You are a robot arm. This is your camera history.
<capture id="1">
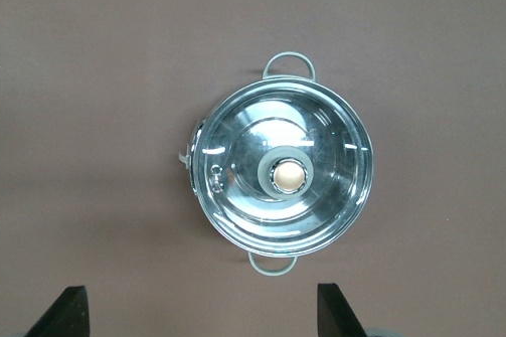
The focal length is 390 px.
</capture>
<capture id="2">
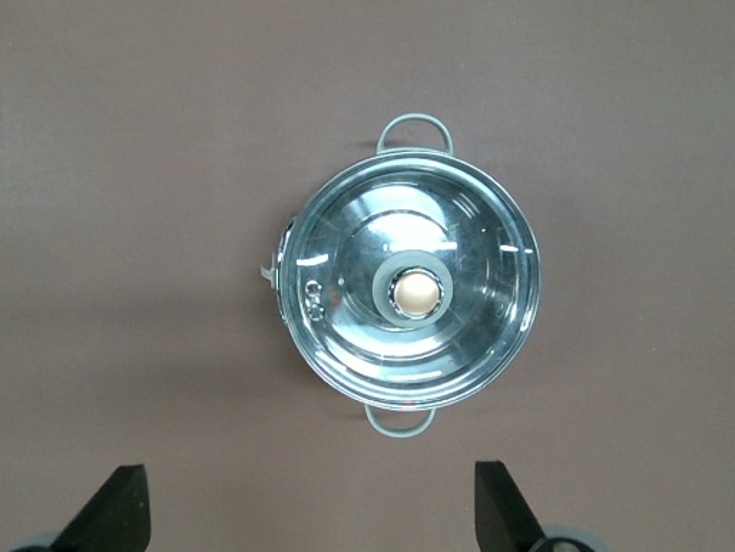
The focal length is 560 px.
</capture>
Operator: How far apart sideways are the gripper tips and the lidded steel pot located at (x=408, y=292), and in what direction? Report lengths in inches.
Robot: 2.5 inches right
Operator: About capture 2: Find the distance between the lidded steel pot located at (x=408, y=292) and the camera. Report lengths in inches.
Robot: roughly 18.5 inches
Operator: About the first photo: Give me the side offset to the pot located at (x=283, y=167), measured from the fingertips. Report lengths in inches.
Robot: 3.2 inches right
